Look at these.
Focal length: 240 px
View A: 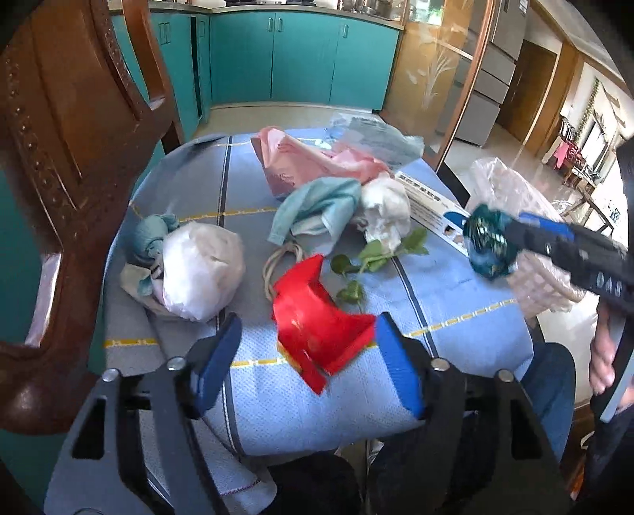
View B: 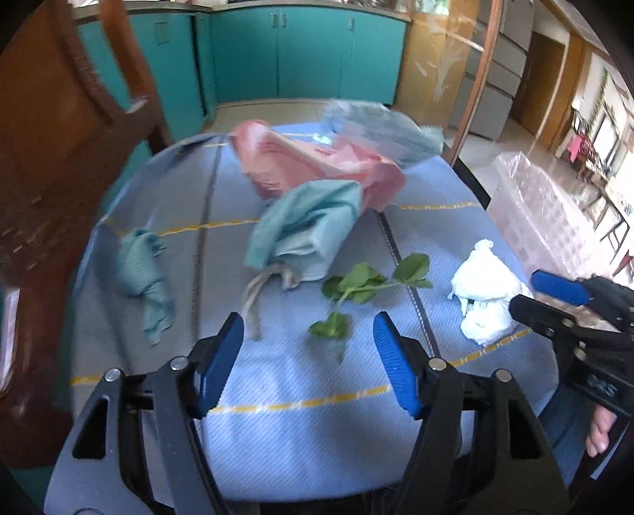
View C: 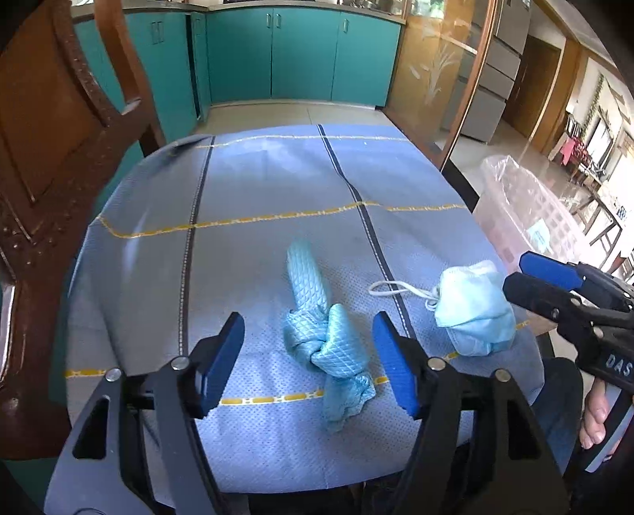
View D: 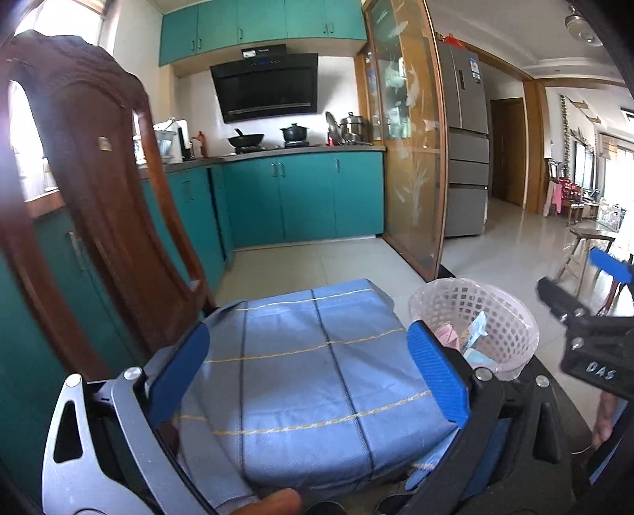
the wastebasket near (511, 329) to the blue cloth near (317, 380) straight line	42 cm
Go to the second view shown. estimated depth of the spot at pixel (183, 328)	15 cm
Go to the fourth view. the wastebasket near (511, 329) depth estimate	37 cm
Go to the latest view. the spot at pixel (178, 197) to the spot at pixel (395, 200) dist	146 cm
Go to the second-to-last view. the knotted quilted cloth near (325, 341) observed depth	13 cm
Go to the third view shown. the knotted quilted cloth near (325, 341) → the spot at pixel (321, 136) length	28 cm
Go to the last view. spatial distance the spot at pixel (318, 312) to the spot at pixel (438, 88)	120 cm
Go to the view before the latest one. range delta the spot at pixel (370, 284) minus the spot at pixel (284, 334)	3 cm
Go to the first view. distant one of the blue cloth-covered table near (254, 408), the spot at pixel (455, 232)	The spot at pixel (455, 232)
